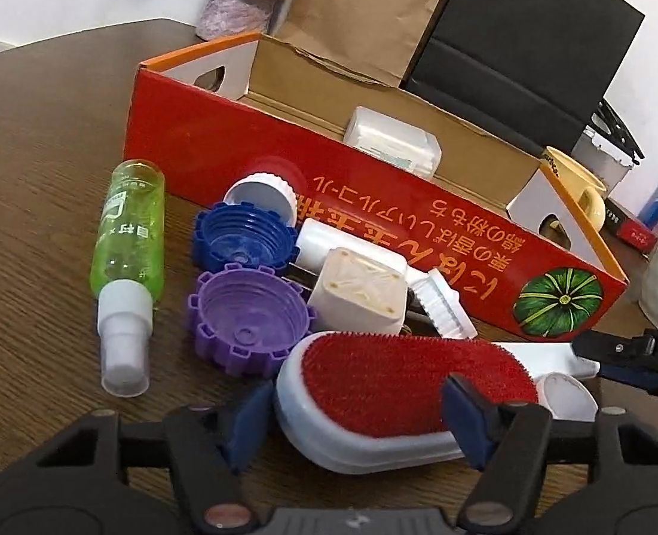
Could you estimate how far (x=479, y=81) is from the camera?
543 millimetres

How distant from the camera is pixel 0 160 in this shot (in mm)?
221

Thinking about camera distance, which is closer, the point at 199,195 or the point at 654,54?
the point at 199,195

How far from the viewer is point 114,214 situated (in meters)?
0.184

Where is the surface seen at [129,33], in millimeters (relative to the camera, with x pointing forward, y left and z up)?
(508, 279, 319)

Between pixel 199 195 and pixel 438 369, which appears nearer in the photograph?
pixel 438 369

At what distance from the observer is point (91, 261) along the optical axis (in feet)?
0.634

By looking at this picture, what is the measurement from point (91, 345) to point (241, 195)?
11.0 centimetres

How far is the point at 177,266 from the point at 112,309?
6.5 centimetres

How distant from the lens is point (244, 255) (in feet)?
0.677

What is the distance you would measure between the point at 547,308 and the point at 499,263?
49 millimetres

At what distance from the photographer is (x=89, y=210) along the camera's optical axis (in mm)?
220

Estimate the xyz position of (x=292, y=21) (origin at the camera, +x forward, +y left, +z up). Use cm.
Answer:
(60.4, 6.1, 37.3)

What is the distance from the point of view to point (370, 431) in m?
0.146

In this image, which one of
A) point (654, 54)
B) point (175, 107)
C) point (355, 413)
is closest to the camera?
point (355, 413)

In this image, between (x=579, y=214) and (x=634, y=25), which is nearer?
(x=579, y=214)

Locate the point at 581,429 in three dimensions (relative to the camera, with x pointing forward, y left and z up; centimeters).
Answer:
(8.7, -5.9, -3.8)

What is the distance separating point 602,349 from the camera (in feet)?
0.721

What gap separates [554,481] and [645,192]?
711 mm

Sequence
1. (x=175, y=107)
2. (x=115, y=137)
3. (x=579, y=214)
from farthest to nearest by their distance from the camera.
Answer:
(x=579, y=214) > (x=115, y=137) > (x=175, y=107)

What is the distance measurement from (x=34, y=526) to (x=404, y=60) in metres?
0.639

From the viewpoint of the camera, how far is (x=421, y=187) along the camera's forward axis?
228 mm

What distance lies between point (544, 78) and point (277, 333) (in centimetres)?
54.1
